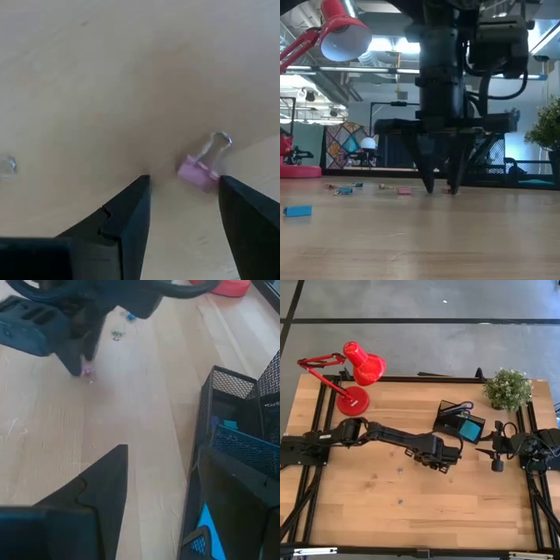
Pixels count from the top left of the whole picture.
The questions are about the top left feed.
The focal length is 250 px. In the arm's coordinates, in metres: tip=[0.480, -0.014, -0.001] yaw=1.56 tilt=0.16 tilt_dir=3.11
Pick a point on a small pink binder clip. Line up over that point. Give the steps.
Small pink binder clip: pixel (199, 165)
Where the gripper would land: (177, 184)
Gap right in the picture: about 0.009 m
Gap up in the picture: about 0.009 m
Picture right, in the arm's axes = (cos(yaw), sin(yaw)) = (cos(1.56), sin(1.56)) = (0.011, 1.000)
Picture up, in the arm's axes = (-sin(yaw), cos(yaw)) = (-1.000, 0.011)
Move = gap right * picture right + gap up * picture up = 0.009 * (0.011, 1.000) + 0.009 * (-1.000, 0.011) = (-0.009, 0.009) m
Goal = tip + move = (0.480, -0.014) + (-0.009, 0.009) = (0.471, -0.005) m
Length of the move = sqrt((-0.009)^2 + 0.009^2) = 0.013 m
Lined up before moving (within 0.02 m)? 0.013 < 0.02, so yes
